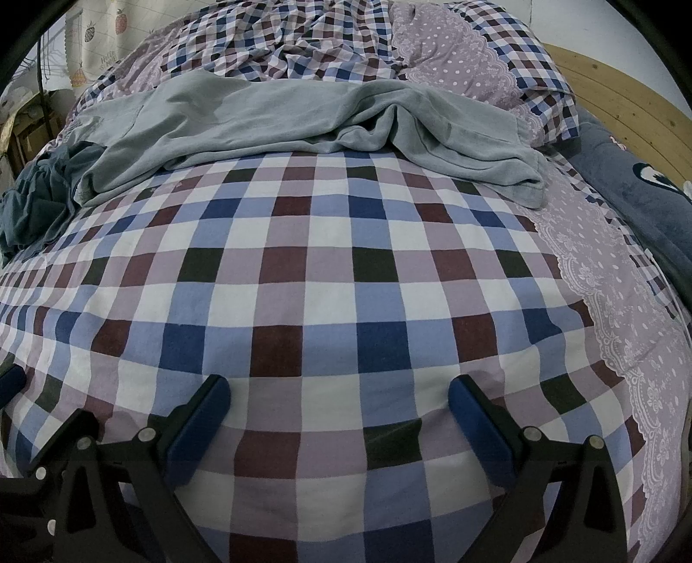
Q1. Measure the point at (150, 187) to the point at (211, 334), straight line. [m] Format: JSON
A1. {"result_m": 0.194}

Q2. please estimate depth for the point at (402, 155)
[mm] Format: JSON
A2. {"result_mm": 231}

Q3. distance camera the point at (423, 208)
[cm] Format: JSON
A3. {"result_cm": 18.0}

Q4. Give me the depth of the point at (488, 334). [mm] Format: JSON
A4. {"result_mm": 123}

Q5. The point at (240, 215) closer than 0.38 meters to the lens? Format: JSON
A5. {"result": true}

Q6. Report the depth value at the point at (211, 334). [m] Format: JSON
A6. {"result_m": 0.116}

